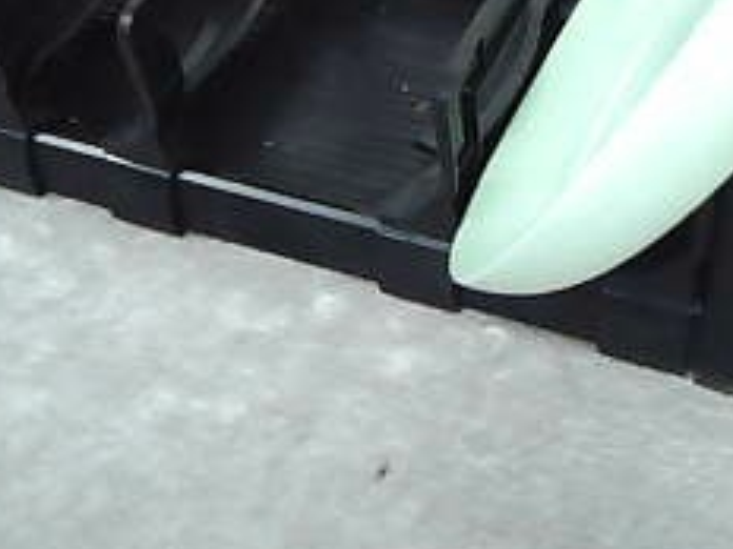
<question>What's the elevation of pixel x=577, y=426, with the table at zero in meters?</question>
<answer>Roughly 0.000 meters.</answer>
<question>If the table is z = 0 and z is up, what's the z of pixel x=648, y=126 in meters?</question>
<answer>Roughly 0.123 meters.</answer>
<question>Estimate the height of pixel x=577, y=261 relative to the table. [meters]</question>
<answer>Roughly 0.085 meters.</answer>
